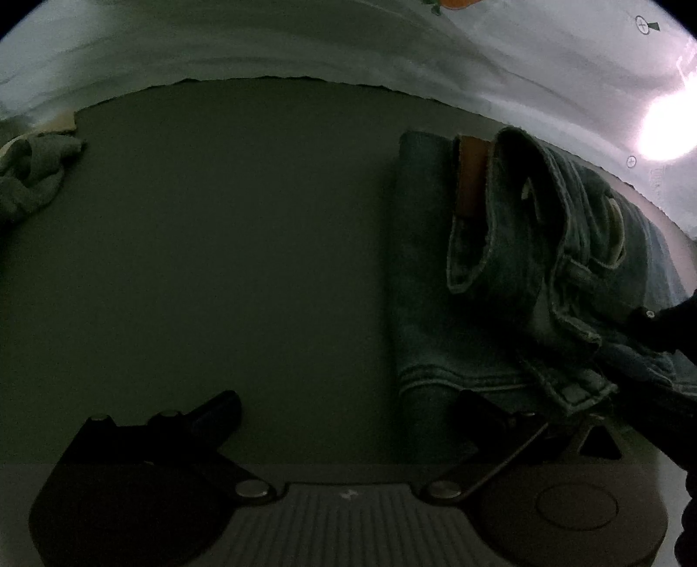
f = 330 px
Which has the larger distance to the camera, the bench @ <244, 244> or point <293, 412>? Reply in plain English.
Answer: The farther one is the bench @ <244, 244>.
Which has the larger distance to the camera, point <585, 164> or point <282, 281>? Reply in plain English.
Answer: The farther one is point <585, 164>.
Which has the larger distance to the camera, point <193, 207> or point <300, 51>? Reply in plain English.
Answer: The farther one is point <300, 51>.
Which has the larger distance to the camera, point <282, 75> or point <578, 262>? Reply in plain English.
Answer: The farther one is point <282, 75>.
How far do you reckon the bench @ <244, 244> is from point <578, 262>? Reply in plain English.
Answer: 202 millimetres or so.
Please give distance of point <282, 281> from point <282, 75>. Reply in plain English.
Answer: Around 282 millimetres, point to point.
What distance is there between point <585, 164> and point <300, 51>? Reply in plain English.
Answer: roughly 431 millimetres
